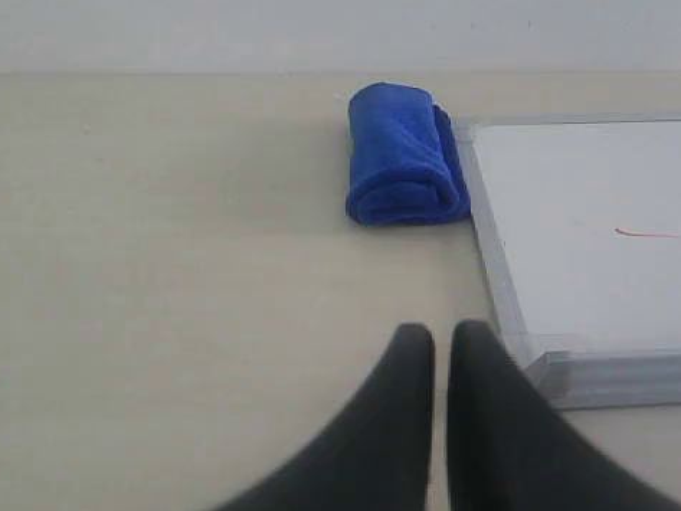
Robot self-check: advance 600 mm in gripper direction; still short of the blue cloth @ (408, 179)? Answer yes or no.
no
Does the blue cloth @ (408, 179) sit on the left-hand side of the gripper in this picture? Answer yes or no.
yes
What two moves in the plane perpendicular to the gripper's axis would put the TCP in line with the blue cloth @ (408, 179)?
left 25 mm; down 62 mm
